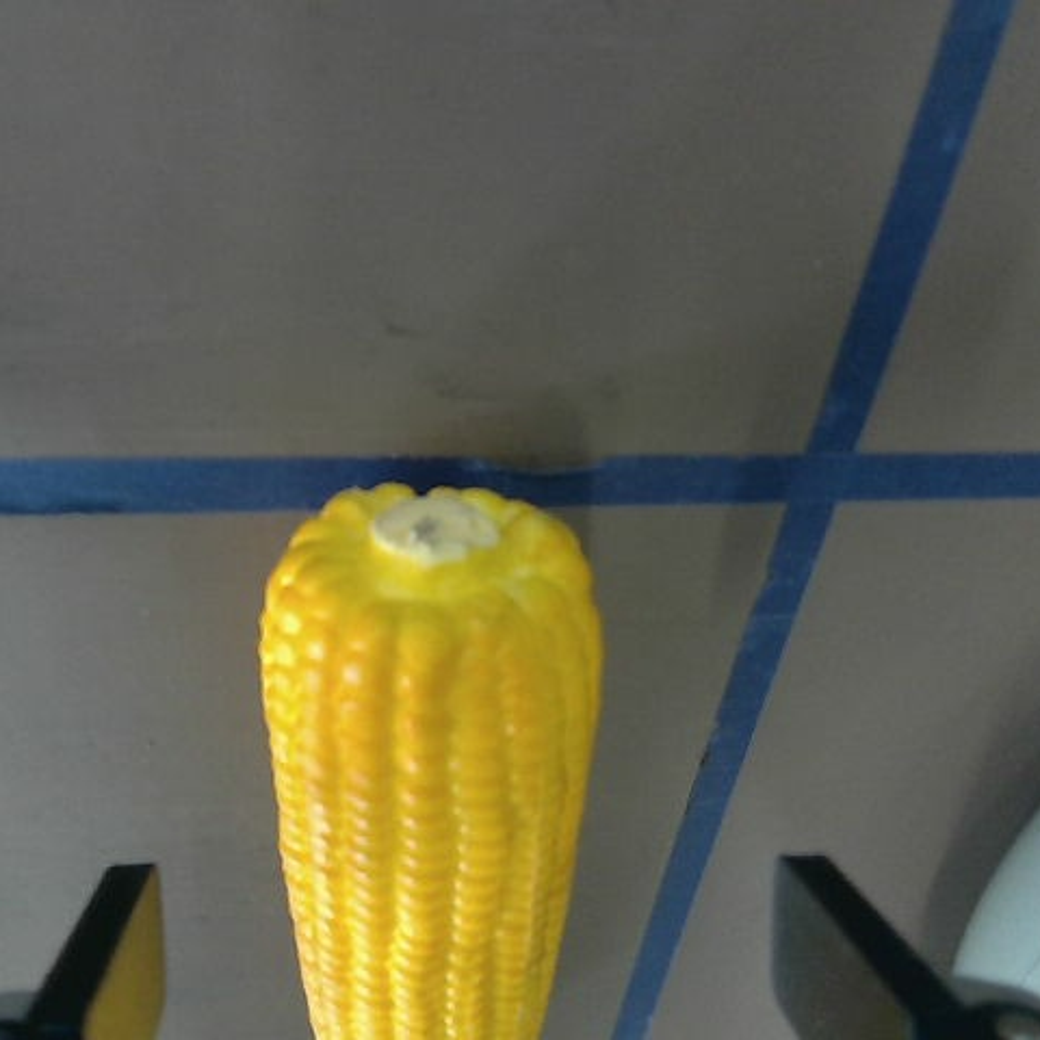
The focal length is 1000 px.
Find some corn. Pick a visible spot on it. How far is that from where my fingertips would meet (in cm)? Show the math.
Where the fingertips would meet: at (458, 883), depth ≈ 16.0 cm
Corn: at (430, 629), depth ≈ 13.1 cm
Ahead = object depth - fingertip depth = 13.1 - 16.0 = -2.9 cm
Right of the fingertips ≈ -0.6 cm
Down from the fingertips ≈ -4.4 cm
Distance = √(ahead² + right² + down²) = √((-2.9)² + (-0.6)² + (-4.4)²) = 5.3 cm
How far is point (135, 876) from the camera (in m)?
0.141
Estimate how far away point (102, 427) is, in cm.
15.0
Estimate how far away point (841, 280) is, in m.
0.158
